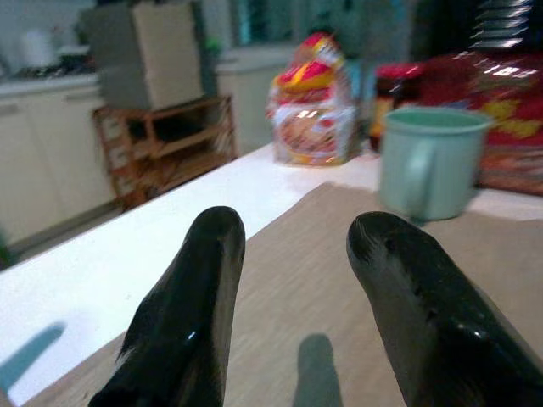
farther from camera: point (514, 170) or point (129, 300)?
point (514, 170)
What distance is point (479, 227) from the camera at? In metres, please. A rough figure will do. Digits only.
0.28
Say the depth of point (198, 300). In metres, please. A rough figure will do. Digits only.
0.06
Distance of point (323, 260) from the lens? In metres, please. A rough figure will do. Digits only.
0.25
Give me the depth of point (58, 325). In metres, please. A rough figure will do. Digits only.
0.21
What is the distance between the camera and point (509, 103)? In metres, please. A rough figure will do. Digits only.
0.31
